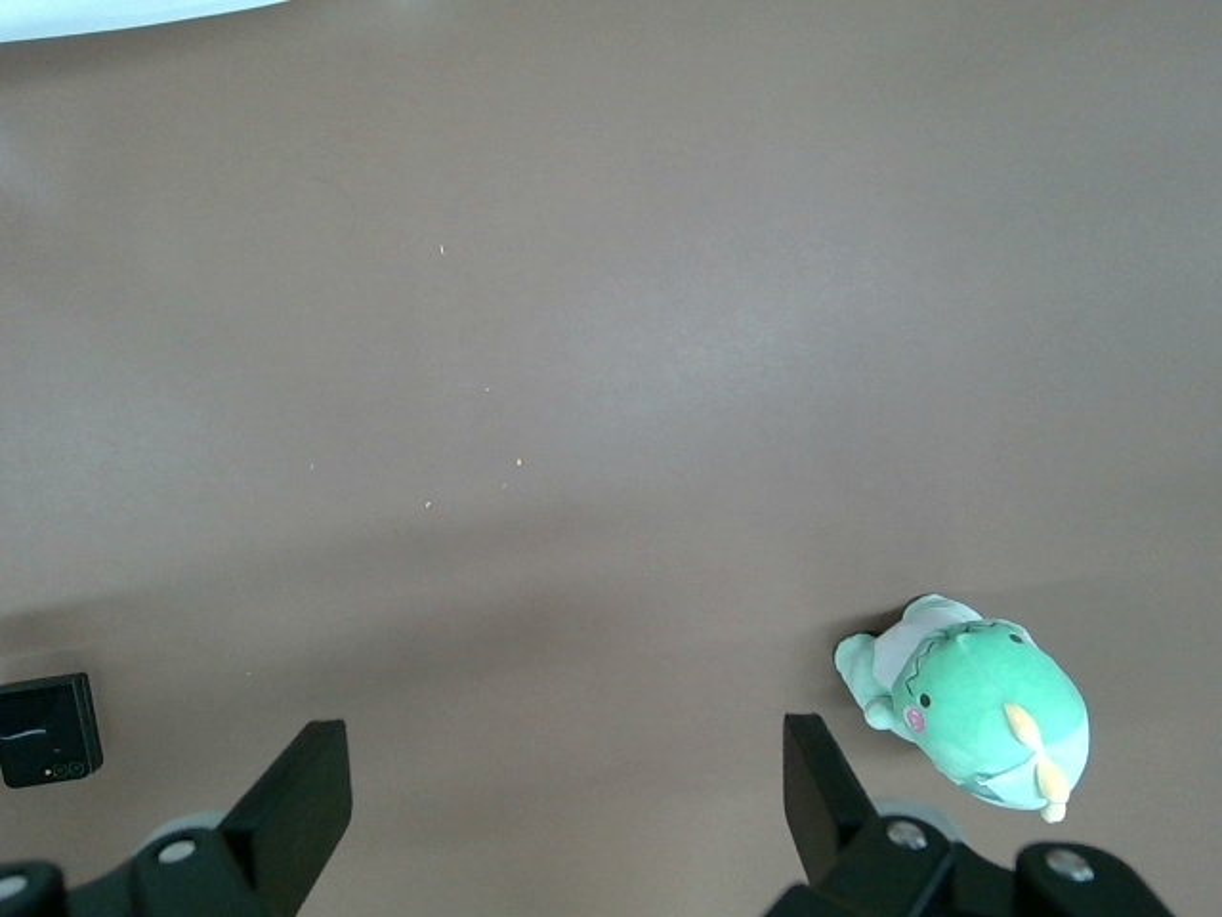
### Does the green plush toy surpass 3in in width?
Yes

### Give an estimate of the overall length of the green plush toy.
Approximately 6.1in

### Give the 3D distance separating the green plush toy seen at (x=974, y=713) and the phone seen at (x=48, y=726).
Approximately 27.2in

